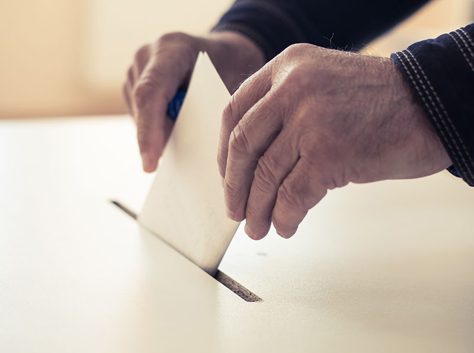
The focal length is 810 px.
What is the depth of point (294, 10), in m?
0.806
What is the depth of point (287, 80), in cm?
43.5
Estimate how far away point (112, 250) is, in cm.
52.7
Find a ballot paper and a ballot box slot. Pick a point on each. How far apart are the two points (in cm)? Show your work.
Ballot paper: at (193, 177), depth ≈ 54.2 cm
Ballot box slot: at (218, 275), depth ≈ 51.3 cm
Gap in the image plane ≈ 6.4 cm
Depth gap = 54.2 - 51.3 = 2.9 cm
Total distance = √(gap in the image plane² + depth gap²) = √(6.4² + 2.9²) = 7.0 cm
